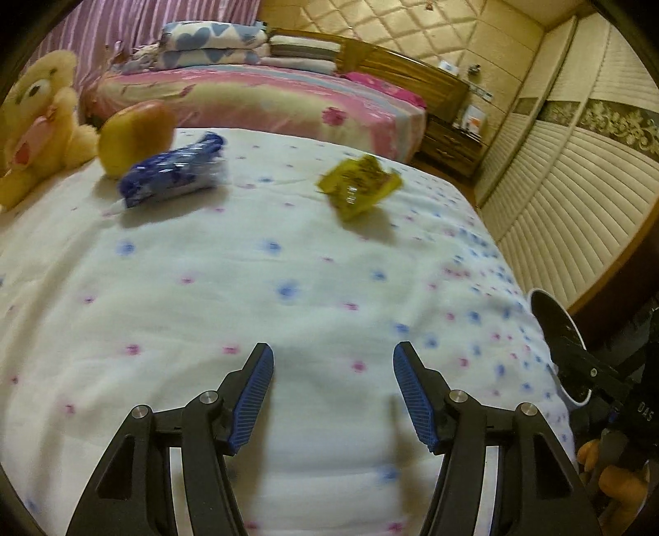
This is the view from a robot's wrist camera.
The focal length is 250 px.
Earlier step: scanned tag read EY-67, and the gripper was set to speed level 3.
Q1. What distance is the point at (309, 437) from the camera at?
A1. ~115 millimetres

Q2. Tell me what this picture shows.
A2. It shows an open gripper facing a spotted white cloth with a few small items on it, in a bedroom with a bed in the background.

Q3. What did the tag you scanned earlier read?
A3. The tag read EY-67.

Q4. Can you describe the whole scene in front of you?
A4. My two black gripper fingers with blue pads are open over a surface covered in white cloth with pink and blue spots. Toward the far side are a yellow teddy bear, a round yellow-and-red fruit, a shiny blue packet and a crumpled yellow-green wrapper. Behind them is a bed with a floral cover, folded bedding and a wooden headboard, with pale ridged panels to the right.

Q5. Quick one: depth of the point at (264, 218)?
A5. ~209 millimetres

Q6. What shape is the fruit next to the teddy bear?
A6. Roughly round

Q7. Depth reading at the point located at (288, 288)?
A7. ~169 millimetres

